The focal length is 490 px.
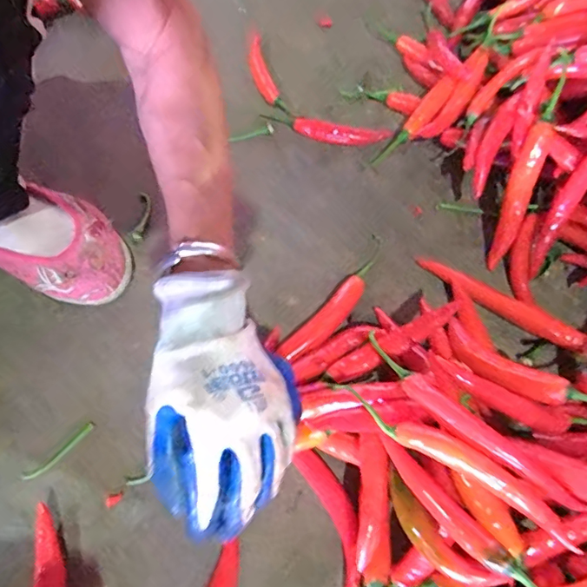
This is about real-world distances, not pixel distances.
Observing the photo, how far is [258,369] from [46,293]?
0.258 meters

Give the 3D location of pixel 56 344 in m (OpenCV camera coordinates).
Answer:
(-0.219, 0.047, 0.455)

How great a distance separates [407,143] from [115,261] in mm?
319

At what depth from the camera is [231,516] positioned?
0.292 meters

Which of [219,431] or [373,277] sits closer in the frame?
[219,431]

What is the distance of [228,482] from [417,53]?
50.3 centimetres

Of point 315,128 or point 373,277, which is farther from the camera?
point 315,128

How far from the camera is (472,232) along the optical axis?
0.480 metres

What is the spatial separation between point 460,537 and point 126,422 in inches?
10.95

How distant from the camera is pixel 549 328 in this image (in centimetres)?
41.7

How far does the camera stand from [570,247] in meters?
0.460

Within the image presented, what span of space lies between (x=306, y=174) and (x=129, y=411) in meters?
0.291

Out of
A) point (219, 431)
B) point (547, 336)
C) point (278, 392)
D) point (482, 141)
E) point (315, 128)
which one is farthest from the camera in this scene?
point (315, 128)

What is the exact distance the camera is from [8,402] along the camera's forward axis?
0.436 metres

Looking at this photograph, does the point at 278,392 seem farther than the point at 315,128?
No

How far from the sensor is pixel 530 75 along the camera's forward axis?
461 mm

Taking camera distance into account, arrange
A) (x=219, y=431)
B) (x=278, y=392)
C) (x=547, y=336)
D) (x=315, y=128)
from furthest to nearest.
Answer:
1. (x=315, y=128)
2. (x=547, y=336)
3. (x=278, y=392)
4. (x=219, y=431)

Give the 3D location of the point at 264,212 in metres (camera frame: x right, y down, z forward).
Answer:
(-0.030, -0.083, 0.499)

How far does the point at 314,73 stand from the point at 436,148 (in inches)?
6.82

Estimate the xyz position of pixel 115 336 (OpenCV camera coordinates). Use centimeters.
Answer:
(-16.6, 4.0, 45.8)

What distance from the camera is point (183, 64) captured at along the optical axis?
33.6 centimetres

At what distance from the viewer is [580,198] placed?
0.440 metres

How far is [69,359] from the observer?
0.448 metres
